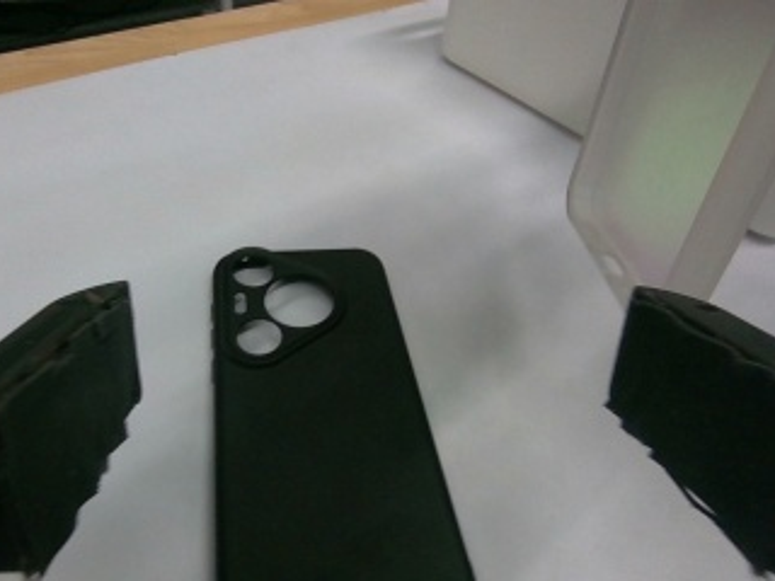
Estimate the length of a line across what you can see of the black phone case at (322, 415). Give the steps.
True span ≈ 7.5 cm
Edge pixels: (217, 417), (425, 414)
Apparent span = √((425 - 217)² + (417 - 414)²) = 208 px
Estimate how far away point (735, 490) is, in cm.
6.9
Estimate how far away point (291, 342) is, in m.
0.208
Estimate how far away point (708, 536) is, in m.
0.184
